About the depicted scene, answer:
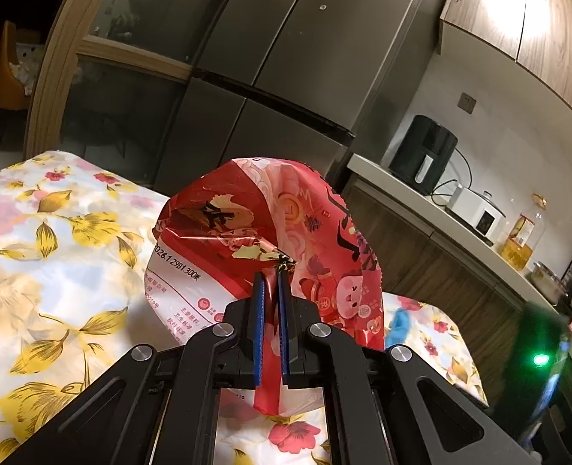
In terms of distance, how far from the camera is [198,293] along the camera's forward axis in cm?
11.9

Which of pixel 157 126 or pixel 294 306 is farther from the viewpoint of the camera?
pixel 157 126

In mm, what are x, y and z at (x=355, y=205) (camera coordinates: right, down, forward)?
(220, -84, 801)

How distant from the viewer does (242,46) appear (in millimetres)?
729

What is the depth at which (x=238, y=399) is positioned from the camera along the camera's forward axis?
148 mm

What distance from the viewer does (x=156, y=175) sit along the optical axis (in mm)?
1039

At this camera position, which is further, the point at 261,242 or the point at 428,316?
the point at 428,316

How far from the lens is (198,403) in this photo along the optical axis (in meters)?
0.05

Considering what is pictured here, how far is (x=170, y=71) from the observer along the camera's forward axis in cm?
83.4

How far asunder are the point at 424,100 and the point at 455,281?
916 mm

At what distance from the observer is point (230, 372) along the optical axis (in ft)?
0.21

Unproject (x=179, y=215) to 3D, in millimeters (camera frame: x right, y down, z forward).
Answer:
(-50, -8, 114)

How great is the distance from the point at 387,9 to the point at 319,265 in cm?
78.6

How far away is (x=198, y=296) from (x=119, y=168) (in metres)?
1.13

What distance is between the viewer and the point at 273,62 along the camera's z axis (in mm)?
691

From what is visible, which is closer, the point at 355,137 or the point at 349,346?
the point at 349,346

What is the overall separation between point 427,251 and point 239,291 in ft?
2.46

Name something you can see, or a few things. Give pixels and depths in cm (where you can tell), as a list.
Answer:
- crumpled red snack bag [275, 224]: 12.1 cm
- flowered tablecloth [17, 252]
- blue rubber glove [399, 321]: 36.8 cm
